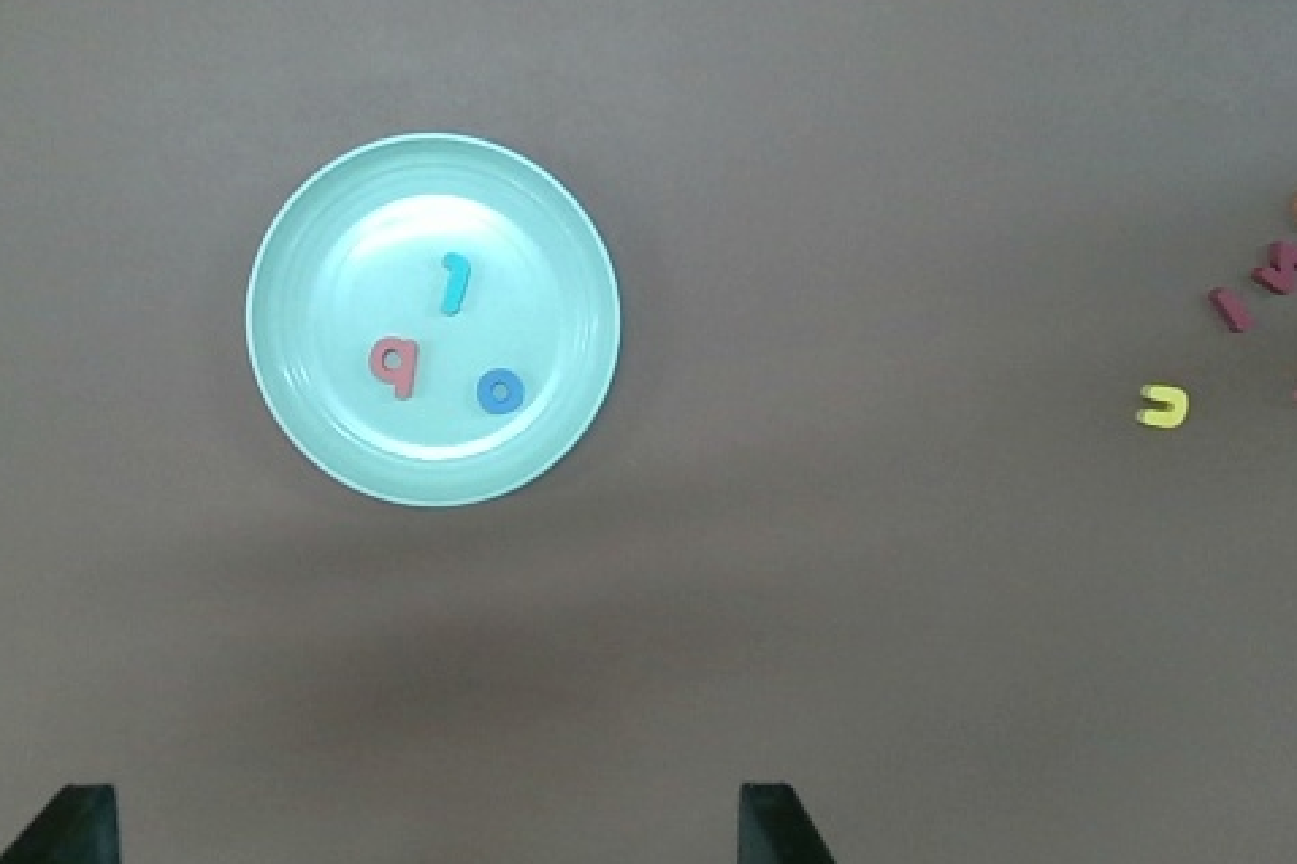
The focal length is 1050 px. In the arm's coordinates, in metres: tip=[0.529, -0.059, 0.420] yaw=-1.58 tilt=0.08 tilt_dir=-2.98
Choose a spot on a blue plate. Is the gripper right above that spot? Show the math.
Blue plate: at (431, 315)
Where the gripper would land: (470, 398)
Gap right in the picture: about -0.020 m
Gap up in the picture: about 0.046 m
Picture right, in the arm's axes = (cos(yaw), sin(yaw)) = (cos(-1.58), sin(-1.58)) = (-0.009, -1.000)
Picture up, in the arm's axes = (-sin(yaw), cos(yaw)) = (1.000, -0.009)
Move = gap right * picture right + gap up * picture up = -0.020 * (-0.009, -1.000) + 0.046 * (1.000, -0.009) = (0.046, 0.020) m
New position = tip + move = (0.529, -0.059) + (0.046, 0.020) = (0.575, -0.039) m
Distance to move = sqrt(0.046^2 + 0.020^2) = 0.050 m
Lined up (within 0.02 m)? 0.050 >= 0.02, so no
